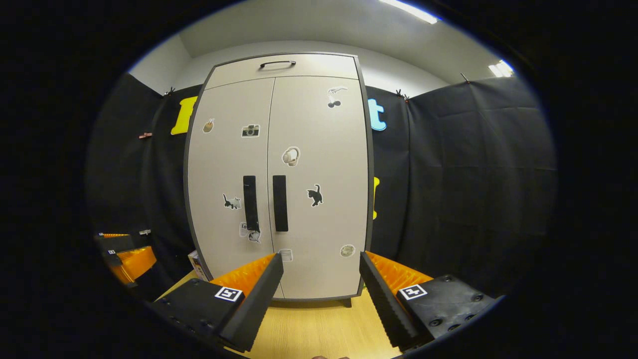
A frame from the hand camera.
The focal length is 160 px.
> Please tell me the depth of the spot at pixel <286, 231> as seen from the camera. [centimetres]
36.1 cm
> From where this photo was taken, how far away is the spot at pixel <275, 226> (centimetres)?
33.0 cm
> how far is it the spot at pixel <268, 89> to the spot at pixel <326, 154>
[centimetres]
25.8 cm
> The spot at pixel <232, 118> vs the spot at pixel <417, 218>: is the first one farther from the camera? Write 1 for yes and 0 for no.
0
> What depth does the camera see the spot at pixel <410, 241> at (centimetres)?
85.9 cm
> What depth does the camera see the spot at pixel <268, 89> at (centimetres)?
34.0 cm
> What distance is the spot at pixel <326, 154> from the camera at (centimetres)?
35.7 cm
